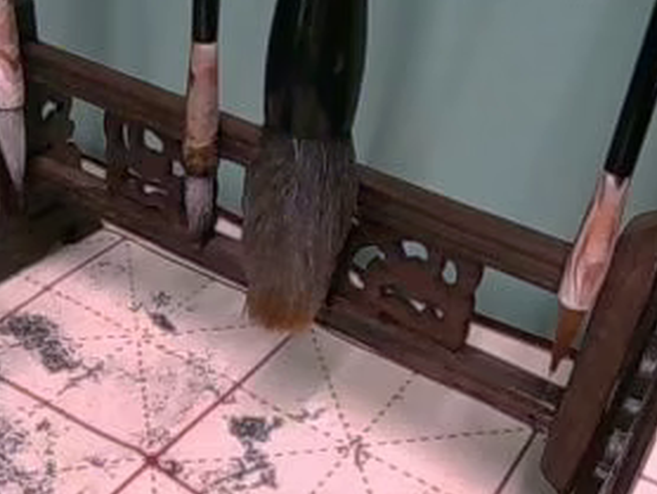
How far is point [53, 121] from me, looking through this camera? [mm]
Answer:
343 mm
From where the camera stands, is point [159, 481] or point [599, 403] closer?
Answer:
Point [599, 403]
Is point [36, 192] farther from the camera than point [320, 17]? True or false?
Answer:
True
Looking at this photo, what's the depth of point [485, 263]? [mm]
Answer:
257 mm
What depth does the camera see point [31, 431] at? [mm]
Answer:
310 mm
